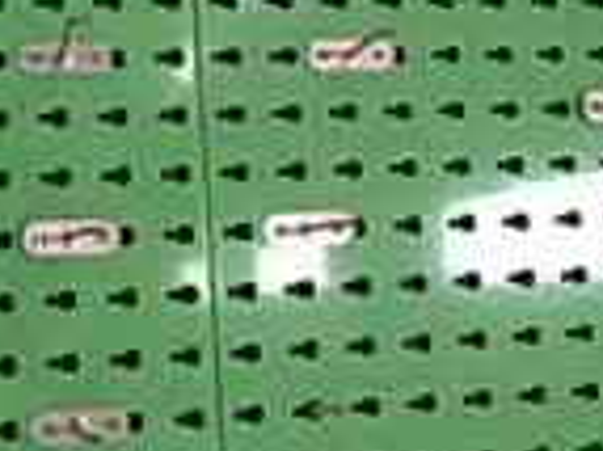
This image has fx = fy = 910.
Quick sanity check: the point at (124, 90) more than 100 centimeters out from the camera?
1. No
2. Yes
1
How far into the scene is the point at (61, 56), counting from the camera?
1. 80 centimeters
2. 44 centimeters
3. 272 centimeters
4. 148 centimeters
1
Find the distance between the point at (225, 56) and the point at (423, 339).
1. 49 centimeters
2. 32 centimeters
2
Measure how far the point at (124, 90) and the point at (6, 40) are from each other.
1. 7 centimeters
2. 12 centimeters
2
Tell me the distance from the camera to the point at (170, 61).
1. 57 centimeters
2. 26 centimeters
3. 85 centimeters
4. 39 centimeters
3
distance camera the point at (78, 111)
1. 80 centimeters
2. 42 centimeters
1
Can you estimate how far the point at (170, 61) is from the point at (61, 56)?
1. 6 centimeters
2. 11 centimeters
2
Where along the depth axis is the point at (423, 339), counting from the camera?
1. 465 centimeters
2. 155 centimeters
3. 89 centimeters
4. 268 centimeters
3
